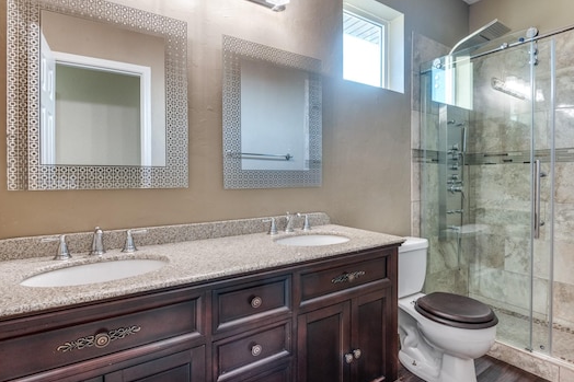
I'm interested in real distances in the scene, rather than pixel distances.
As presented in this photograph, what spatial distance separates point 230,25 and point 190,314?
1.33m

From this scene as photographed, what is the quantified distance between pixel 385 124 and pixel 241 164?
43.6 inches

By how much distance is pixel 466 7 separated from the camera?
2803 millimetres

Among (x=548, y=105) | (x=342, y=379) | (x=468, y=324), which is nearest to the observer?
(x=342, y=379)

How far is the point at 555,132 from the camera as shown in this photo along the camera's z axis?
7.60ft

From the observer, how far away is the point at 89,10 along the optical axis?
1353 mm

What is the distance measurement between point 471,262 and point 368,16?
2.05 m

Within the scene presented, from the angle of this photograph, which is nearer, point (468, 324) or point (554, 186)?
point (468, 324)

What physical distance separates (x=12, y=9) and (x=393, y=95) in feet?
6.52

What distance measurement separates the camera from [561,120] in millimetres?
2292

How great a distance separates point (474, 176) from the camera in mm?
2659

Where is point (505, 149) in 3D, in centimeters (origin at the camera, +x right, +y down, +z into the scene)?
(171, -32, 249)

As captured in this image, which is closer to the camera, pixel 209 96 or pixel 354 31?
pixel 209 96

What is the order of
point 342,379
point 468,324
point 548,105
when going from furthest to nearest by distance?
1. point 548,105
2. point 468,324
3. point 342,379

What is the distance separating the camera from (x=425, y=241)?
208 cm

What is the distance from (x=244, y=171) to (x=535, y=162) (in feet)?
6.37

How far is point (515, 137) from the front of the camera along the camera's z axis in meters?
2.40

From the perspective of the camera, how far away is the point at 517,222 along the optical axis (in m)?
2.34

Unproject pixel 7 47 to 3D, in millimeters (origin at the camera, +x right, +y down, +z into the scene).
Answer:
(-953, -490, 1232)

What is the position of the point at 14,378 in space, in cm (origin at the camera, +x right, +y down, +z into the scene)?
(-61, 43, 80)

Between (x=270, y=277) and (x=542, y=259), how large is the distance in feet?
7.74

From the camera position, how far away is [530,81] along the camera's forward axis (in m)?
2.22
